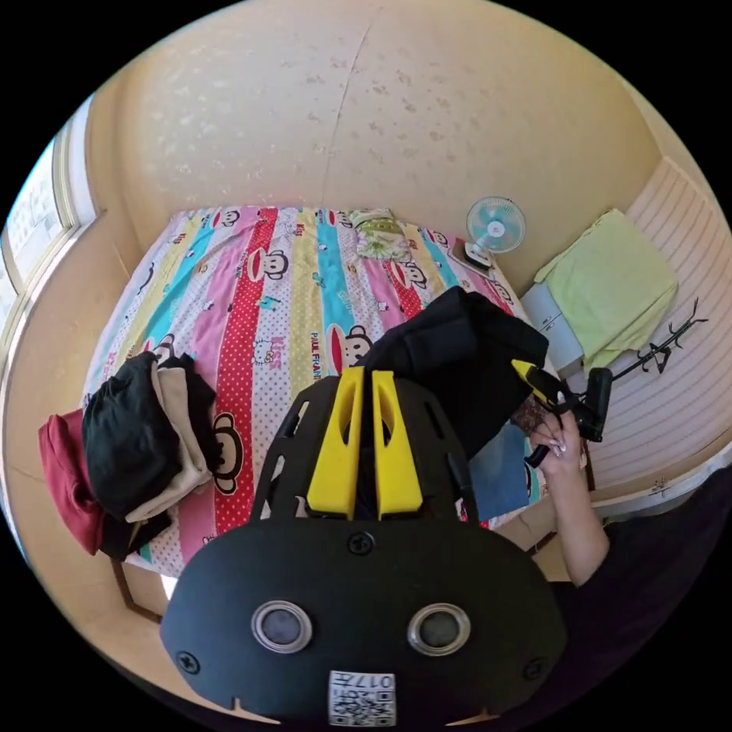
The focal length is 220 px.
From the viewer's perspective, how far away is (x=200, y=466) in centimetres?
25.7

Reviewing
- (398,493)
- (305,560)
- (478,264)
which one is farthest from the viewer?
(478,264)

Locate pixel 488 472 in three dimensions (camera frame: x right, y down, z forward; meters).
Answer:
(0.329, 0.284, 0.486)

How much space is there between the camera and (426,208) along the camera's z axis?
967 millimetres

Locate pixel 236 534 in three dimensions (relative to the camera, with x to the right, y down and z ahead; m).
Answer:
(-0.037, 0.047, 0.043)

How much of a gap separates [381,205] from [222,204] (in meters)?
0.812

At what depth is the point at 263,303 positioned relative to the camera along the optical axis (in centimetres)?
57.5

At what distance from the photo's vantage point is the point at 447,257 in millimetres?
981

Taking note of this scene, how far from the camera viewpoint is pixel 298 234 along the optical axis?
77.1cm

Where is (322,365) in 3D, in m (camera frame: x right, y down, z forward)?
(-0.108, -0.001, 0.534)

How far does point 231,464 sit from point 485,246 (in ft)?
4.459

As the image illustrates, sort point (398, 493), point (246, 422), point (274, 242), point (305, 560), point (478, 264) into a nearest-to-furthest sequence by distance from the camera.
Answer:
1. point (305, 560)
2. point (398, 493)
3. point (246, 422)
4. point (274, 242)
5. point (478, 264)

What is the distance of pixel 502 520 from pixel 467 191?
142.2cm

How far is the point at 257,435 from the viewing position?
413mm

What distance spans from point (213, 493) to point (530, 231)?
1962 mm

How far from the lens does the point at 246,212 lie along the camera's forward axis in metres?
0.788

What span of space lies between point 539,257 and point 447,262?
3.344 feet

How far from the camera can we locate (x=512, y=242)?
0.834 meters

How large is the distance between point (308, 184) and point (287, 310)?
2.396 feet

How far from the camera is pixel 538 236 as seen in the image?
1.074 metres

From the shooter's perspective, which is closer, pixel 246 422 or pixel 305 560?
pixel 305 560

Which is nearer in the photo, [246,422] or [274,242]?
[246,422]

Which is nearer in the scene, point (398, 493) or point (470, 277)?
point (398, 493)
